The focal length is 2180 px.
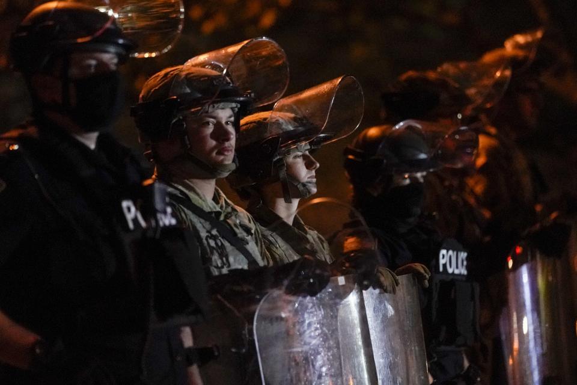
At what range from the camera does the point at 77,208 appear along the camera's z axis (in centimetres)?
651

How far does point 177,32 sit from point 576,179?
42.3 feet

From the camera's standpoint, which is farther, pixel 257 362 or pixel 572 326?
pixel 572 326

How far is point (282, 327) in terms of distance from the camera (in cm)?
786

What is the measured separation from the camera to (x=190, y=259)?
676 centimetres

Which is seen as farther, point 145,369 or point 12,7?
point 12,7

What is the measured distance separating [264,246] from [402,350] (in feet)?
2.50

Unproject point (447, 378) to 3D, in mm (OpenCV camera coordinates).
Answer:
(779, 909, 10687)

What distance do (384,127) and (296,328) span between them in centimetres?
433

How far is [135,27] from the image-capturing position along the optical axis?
8711mm

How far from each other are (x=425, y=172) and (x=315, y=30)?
10172 mm

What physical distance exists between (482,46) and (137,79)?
566cm

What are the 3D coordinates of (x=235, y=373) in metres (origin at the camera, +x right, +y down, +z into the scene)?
(-0.19, 0.64, 7.75)

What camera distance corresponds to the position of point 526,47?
1667cm

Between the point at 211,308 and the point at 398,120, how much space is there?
677cm

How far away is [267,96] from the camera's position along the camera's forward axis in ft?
32.8

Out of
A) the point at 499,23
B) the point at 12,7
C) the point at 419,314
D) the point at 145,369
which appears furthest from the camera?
the point at 499,23

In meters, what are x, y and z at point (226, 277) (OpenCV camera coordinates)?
(-0.22, 0.31, 7.89)

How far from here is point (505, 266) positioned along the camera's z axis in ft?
40.5

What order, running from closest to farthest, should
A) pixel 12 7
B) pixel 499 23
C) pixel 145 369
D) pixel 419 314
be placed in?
pixel 145 369 → pixel 12 7 → pixel 419 314 → pixel 499 23

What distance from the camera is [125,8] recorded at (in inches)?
341

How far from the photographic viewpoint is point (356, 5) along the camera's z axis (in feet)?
73.5

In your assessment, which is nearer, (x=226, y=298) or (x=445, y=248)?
(x=226, y=298)
